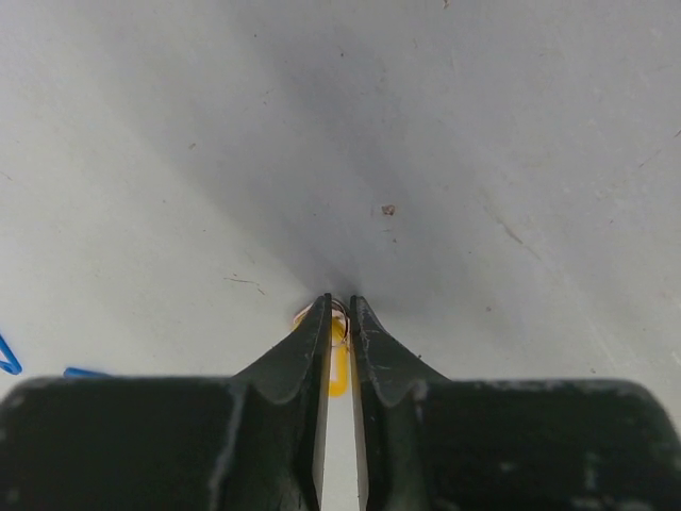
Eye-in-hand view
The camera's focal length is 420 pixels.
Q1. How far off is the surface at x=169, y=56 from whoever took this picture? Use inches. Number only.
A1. 4.9

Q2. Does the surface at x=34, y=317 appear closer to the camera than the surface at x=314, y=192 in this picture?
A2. No.

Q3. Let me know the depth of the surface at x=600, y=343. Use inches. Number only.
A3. 5.2

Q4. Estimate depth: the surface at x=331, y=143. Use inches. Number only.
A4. 4.8

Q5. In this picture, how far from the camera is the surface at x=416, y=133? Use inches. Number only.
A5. 4.5

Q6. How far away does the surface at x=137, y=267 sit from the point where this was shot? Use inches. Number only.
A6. 7.2

